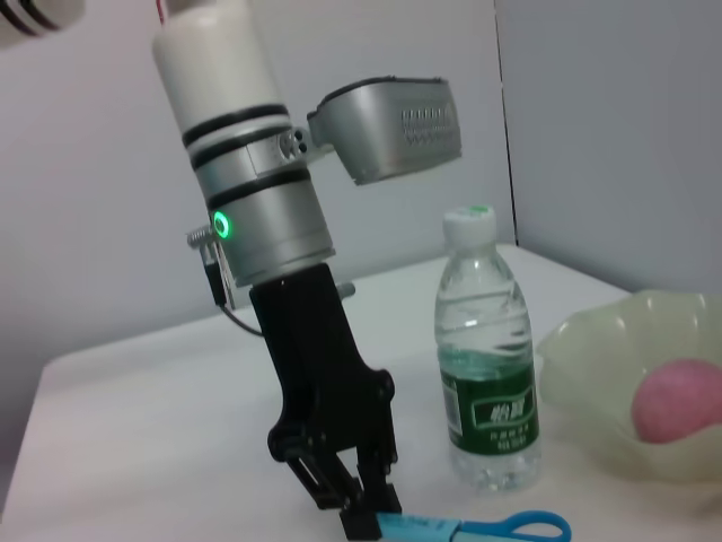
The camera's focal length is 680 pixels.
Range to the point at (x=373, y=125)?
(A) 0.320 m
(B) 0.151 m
(A) 0.320 m
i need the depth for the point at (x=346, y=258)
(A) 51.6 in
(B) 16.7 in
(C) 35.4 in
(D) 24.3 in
(C) 35.4 in
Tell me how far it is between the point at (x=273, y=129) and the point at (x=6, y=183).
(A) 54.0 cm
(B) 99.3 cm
(A) 54.0 cm
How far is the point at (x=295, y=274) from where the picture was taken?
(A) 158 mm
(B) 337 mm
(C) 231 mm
(B) 337 mm
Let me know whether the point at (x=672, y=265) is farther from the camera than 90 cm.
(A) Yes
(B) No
(B) No
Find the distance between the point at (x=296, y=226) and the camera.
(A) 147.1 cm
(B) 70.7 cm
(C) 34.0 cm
(C) 34.0 cm
